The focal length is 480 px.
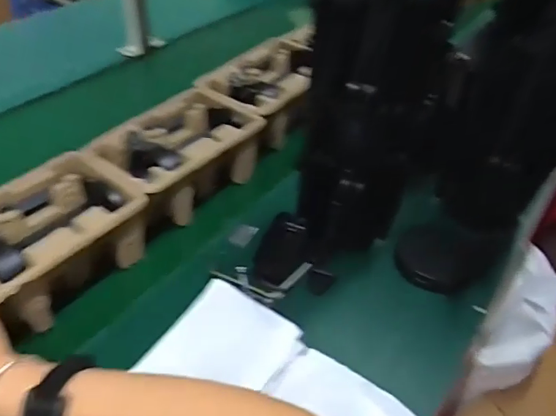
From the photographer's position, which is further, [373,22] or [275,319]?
[275,319]

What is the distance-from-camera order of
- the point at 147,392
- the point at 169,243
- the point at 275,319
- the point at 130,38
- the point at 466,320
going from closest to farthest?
the point at 147,392, the point at 275,319, the point at 466,320, the point at 169,243, the point at 130,38

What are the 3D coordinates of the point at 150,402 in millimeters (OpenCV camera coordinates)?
(-93, 141, 345)

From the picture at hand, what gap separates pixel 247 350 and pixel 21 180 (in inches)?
13.73

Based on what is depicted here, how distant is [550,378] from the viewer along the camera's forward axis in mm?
1008

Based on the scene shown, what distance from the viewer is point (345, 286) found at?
594 mm

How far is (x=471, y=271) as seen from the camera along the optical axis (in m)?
0.610

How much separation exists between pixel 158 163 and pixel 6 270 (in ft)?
0.736

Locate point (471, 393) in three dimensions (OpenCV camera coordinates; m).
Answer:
(0.327, 0.314, 0.803)

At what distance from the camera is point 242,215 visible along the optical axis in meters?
0.707

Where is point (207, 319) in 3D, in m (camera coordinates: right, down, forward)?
(-0.070, 0.109, 0.468)

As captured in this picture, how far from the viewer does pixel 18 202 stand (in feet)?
1.847

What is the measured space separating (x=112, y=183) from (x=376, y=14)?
14.19 inches

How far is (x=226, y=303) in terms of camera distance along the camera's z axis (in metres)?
0.480

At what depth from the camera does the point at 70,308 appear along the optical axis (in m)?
0.575

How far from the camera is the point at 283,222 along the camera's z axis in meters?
0.665

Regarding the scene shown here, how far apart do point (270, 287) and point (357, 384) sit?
0.551 feet

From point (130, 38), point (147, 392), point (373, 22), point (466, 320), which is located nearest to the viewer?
point (147, 392)

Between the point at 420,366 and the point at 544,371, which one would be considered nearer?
the point at 420,366

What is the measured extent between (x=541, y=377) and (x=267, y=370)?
0.839m

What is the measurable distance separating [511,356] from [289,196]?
49.8 cm

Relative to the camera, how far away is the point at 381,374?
1.669ft

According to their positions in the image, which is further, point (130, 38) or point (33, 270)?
point (130, 38)
